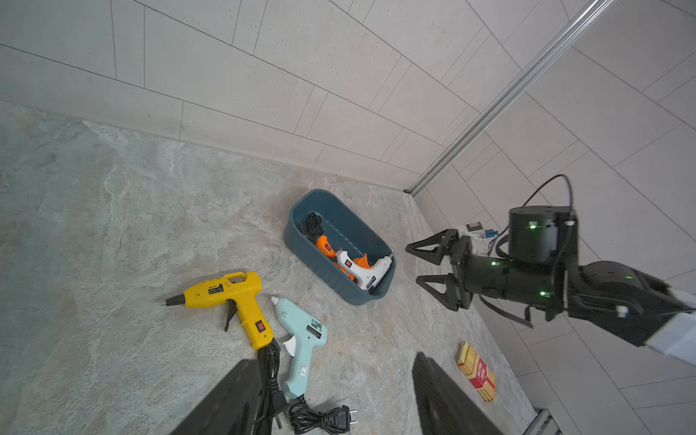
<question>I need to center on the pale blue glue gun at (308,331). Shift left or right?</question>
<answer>left</answer>
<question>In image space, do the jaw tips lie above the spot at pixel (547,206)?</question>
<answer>no</answer>
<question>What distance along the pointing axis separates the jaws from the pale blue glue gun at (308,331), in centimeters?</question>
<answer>roughly 21.3 cm</answer>
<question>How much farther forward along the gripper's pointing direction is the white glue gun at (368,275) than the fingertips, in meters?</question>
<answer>roughly 0.343 m</answer>
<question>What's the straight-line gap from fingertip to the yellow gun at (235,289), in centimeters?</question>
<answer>roughly 30.9 cm</answer>
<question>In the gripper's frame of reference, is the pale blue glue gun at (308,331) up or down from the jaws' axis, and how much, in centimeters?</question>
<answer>22.4 cm down</answer>
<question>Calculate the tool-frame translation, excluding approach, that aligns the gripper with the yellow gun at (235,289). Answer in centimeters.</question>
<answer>15.2 cm left, 15.2 cm down</answer>
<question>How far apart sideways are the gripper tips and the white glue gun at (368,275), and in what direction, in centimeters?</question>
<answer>6.2 cm right</answer>
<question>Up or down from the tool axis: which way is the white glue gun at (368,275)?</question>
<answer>down</answer>
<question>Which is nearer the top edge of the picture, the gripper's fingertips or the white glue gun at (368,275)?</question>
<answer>the white glue gun at (368,275)</answer>
